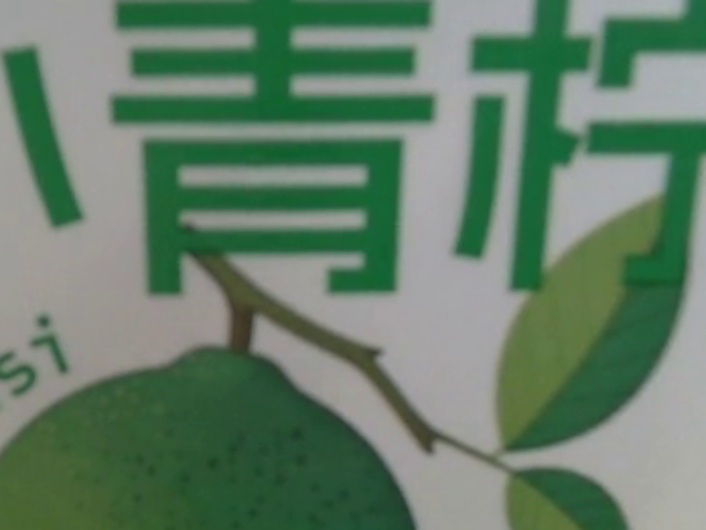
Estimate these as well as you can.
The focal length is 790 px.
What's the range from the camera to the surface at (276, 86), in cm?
3.9

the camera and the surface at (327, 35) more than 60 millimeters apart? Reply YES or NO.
NO

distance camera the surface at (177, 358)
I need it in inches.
1.6

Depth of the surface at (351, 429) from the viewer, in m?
0.044

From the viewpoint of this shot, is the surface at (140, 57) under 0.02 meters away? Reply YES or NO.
NO

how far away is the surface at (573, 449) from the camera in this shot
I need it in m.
0.046

